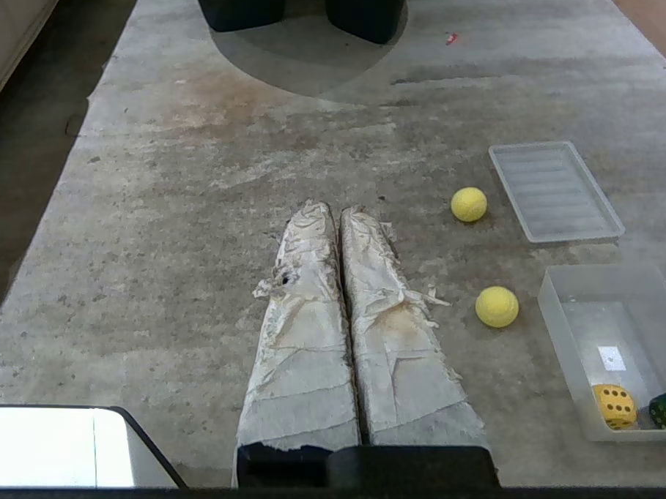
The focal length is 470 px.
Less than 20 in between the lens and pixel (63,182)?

no

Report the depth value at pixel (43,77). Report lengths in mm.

1272

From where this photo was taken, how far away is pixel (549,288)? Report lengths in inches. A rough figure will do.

31

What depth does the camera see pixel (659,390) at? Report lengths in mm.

739

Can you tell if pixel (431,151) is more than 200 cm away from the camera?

no

